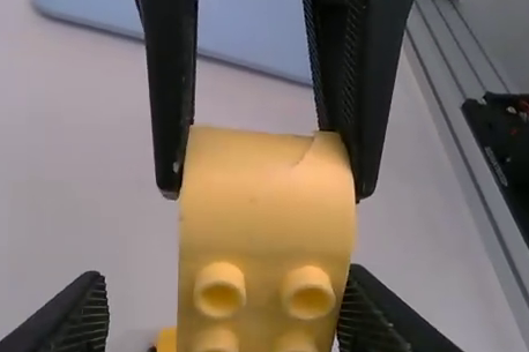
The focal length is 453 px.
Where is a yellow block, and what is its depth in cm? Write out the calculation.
Pixel: (266, 216)
Edges: (178, 251), (351, 261)
Size in the image = sqrt((351 - 178)^2 + (261 - 251)^2) = 173 px
True size: about 3.2 cm
Depth = focal length * true size / size in the image = 453 * 3.2 / 173 = 8.4 cm
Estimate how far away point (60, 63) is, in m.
0.436
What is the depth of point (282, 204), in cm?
8.2
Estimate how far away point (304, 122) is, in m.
0.480
